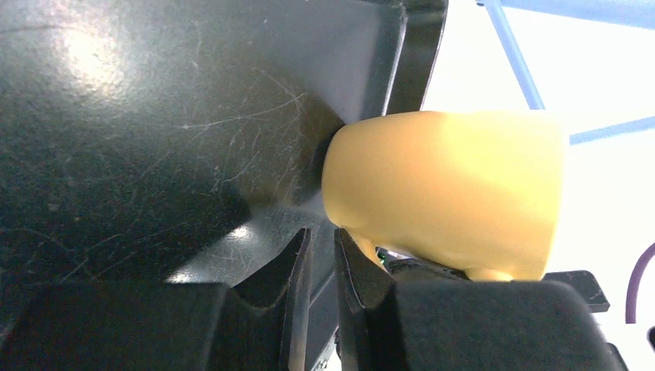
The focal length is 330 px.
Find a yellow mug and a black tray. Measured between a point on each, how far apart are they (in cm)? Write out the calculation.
Yellow mug: pixel (442, 181), depth ≈ 14.3 cm
Black tray: pixel (178, 102), depth ≈ 8.1 cm
Gap across the image ≈ 8.7 cm
Depth gap = 14.3 - 8.1 = 6.2 cm
Distance = √(gap across the image² + depth gap²) = √(8.7² + 6.2²) = 10.7 cm
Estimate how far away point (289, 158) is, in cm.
14.4
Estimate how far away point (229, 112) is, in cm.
9.9
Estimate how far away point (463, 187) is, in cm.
13.8
